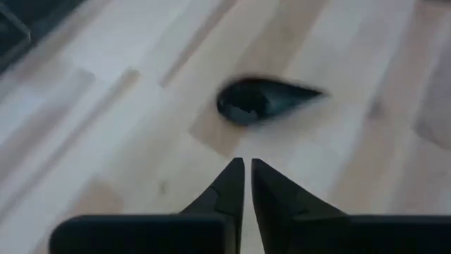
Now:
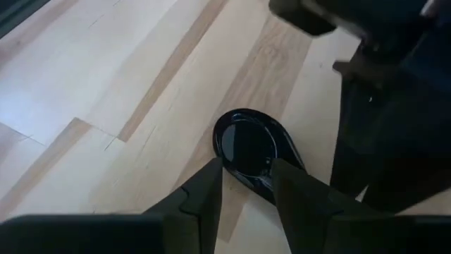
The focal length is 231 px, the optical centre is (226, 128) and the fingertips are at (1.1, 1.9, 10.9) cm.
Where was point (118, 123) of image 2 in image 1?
[159, 73]
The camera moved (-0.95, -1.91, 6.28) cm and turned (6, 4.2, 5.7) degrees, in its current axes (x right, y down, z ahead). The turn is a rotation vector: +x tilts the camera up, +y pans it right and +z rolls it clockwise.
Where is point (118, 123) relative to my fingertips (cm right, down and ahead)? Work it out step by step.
Same point in image 1: (159, 73)
Lens distortion: small
With the camera's turn undone = (159, 73) rotated by (-6, -4.2, -5.7) degrees = (138, 105)
Parallax in x = 138 - 118 = 20 px
Pixels from centre = 138 - 226 = -88 px
Depth = (focal length * move right - pixels from centre * move ahead) / parallax = (231 * (-0.95) - (-88) * 6.28) / 20 = (-219.45 - (-552.64)) / 20 = 333.19 / 20 = 16.7 cm
Right of the camera = (x - centre x) * depth / focal length = (118 - 226) * 16.7 / 231 = -7.8 cm
Down from the camera = (y - centre y) * depth / focal length = (123 - 128) * 16.7 / 231 = -0.4 cm
From the fingertips = (right, down, depth) - fingertips = (-7.8, -0.4, 16.7) - (1.1, 1.9, 10.9) = (-8.9, -2.3, 5.8) cm
Between the fingers? no
